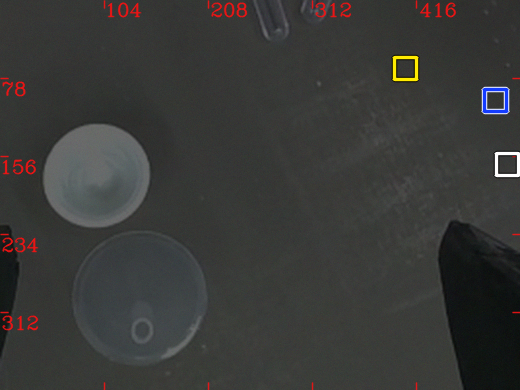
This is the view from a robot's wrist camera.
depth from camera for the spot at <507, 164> Around 15.8 in.
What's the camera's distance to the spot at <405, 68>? Around 15.4 in.
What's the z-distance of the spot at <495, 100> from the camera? Around 15.8 in.
